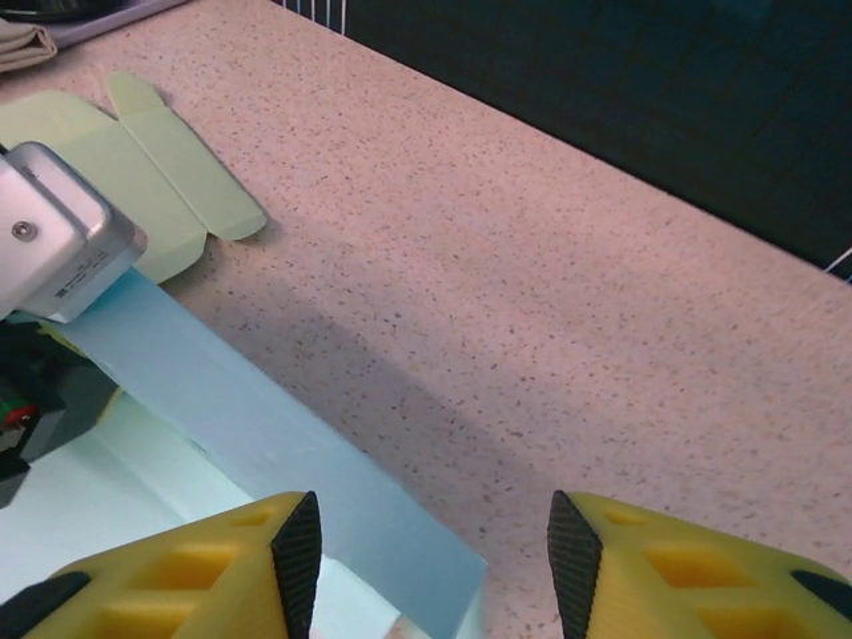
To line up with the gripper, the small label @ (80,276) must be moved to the right in this image.
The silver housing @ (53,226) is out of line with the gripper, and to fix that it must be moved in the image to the right.
